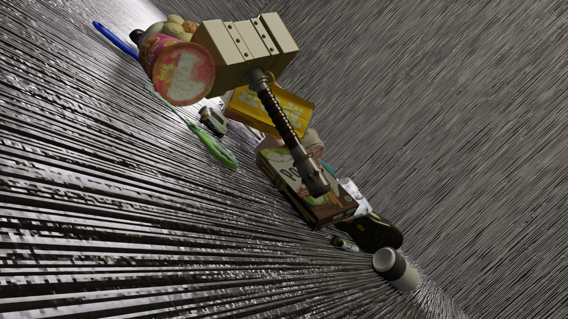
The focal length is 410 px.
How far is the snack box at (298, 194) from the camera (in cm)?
75.6
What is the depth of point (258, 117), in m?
0.848
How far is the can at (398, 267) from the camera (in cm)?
90.7
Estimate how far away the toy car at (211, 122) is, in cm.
71.2
